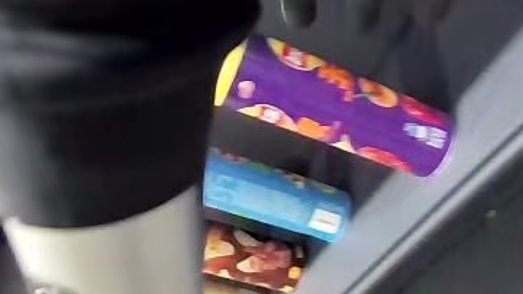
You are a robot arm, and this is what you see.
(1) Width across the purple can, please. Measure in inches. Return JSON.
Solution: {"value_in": 2.4}
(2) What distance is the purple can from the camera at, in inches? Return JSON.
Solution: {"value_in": 13.3}
